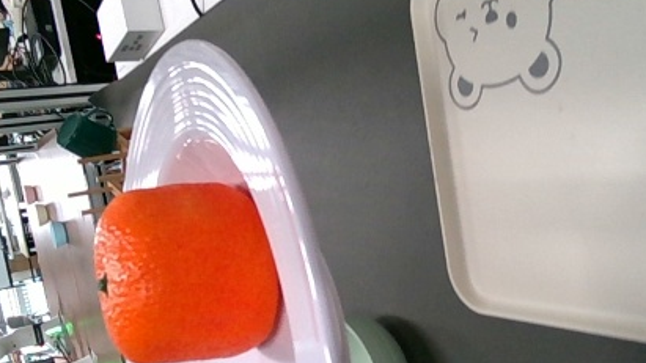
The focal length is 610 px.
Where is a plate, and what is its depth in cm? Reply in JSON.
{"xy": [205, 129], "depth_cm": 19.4}
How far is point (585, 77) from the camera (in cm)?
36.3
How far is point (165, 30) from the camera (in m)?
1.006
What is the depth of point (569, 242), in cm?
39.5
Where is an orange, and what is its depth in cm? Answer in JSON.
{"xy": [184, 258], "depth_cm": 18.9}
